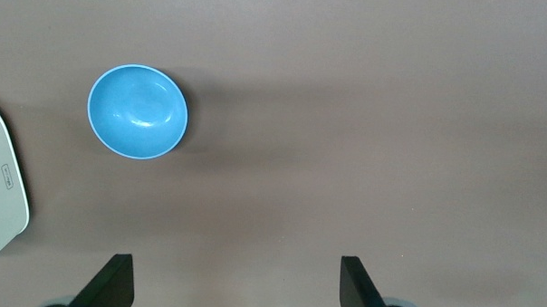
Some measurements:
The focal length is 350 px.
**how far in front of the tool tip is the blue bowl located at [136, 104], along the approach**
Approx. 14.4 in.

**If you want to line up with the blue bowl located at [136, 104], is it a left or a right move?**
Left.

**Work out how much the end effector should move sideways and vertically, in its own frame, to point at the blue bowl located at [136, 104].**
Left: 6.9 in; up: 2.7 in.

